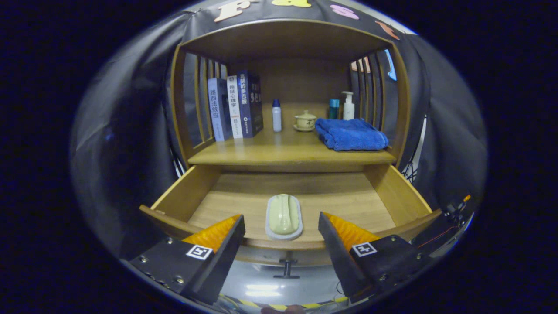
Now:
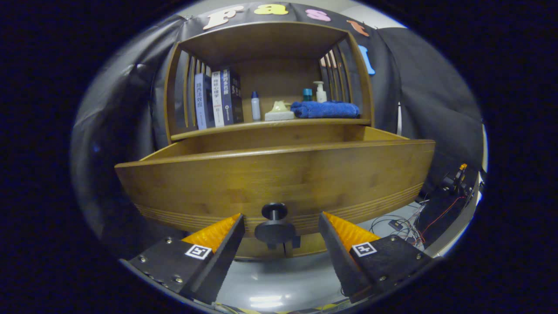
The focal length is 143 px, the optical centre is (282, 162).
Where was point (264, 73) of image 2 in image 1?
[288, 75]
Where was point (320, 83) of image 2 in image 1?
[349, 93]
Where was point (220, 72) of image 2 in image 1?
[237, 77]
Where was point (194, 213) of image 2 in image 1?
hidden
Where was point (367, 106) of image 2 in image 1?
[398, 142]
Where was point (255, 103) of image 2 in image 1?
[276, 113]
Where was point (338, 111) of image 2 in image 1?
[367, 145]
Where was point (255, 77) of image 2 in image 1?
[277, 79]
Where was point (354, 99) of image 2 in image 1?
[384, 123]
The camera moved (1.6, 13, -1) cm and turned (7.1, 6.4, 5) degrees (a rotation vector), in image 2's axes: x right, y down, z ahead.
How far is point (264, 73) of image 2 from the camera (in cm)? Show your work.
Same point in image 1: (288, 75)
Lens distortion: too large to triangulate
Depth by eye ≈ 54.2 cm
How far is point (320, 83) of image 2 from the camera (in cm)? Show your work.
Same point in image 1: (349, 93)
Lens distortion: too large to triangulate
Depth by eye ≈ 49.9 cm
